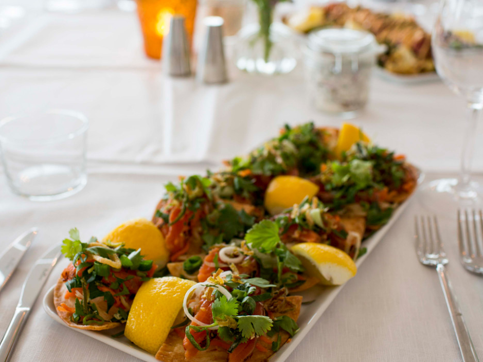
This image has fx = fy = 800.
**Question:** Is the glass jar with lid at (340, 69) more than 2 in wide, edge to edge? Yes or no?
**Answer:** yes

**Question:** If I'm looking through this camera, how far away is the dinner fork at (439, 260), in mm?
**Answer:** about 630 mm

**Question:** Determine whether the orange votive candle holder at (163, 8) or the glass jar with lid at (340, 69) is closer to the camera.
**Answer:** the glass jar with lid

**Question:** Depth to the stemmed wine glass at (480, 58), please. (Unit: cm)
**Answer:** about 69.0 cm

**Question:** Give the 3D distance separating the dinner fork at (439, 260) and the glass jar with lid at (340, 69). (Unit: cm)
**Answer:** about 32.3 cm

